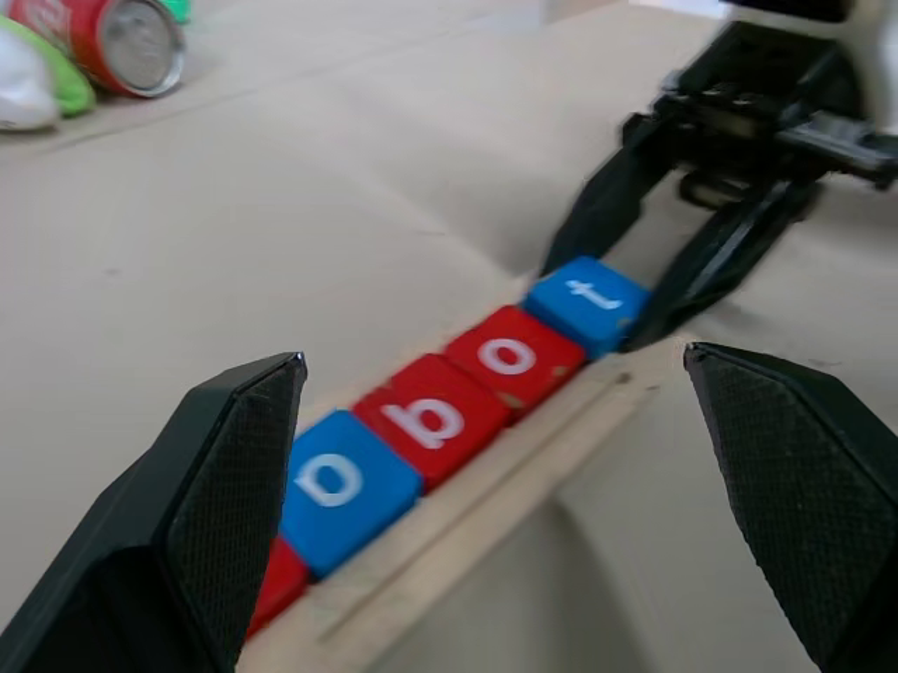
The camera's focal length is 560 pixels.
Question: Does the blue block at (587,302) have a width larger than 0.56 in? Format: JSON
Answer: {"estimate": true}

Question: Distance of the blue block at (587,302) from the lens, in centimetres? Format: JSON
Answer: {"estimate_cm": 16.8}

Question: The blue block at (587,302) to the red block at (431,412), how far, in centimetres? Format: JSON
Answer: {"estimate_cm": 6.0}

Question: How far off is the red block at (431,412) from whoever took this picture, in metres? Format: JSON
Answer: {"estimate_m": 0.144}

